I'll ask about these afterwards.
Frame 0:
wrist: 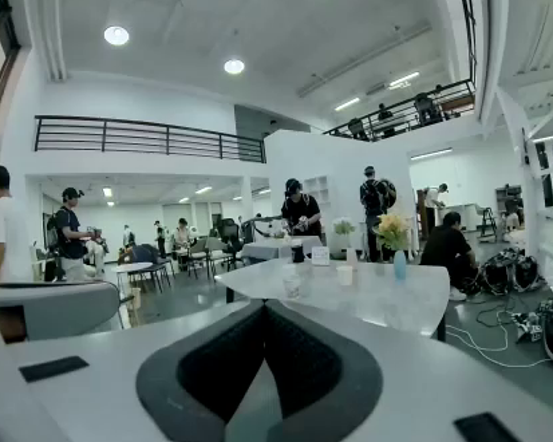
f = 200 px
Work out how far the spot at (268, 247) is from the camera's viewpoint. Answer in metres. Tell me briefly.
The camera is 2.25 metres from the spot at (268, 247).
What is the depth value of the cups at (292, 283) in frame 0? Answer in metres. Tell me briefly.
Close to 0.82 metres.
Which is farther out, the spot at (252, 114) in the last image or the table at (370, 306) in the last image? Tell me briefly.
It's the spot at (252, 114) in the last image.
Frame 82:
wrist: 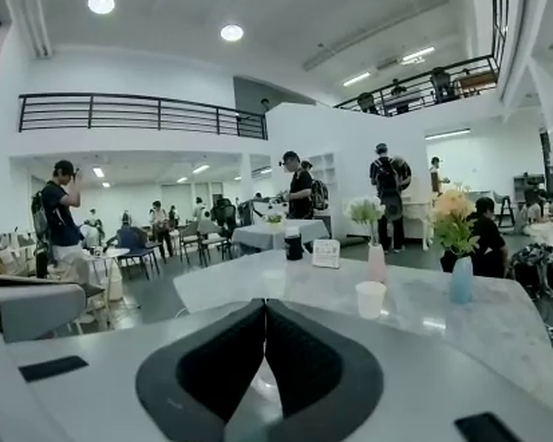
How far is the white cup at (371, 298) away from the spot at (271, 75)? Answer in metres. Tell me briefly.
Just about 6.71 metres.
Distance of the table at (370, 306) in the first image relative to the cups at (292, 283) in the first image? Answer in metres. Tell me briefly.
My estimate is 0.31 metres.
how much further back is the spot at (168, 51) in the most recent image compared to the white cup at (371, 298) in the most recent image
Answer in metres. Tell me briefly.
The gap is 3.04 metres.
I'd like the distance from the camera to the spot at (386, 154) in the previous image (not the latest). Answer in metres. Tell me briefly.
The depth is 3.83 metres.
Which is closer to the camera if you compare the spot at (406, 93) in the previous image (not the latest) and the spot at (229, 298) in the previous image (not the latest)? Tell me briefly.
That's the spot at (229, 298) in the previous image (not the latest).
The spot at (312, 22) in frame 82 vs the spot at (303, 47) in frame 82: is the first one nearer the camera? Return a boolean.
true
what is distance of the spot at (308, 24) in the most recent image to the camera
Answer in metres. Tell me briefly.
Depth: 4.01 metres.
